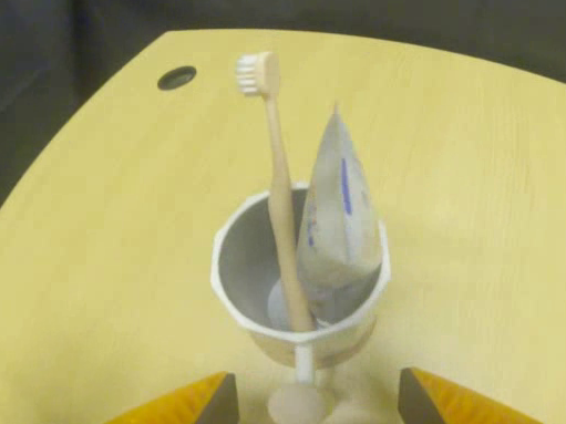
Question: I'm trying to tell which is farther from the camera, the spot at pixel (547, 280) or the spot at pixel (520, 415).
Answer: spot at pixel (547, 280)

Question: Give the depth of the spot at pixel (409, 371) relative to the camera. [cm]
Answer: 14

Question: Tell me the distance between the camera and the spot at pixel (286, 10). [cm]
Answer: 51

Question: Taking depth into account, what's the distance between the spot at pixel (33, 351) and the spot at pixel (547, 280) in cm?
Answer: 42

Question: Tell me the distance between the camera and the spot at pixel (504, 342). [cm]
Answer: 19

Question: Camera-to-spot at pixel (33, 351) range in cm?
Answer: 23

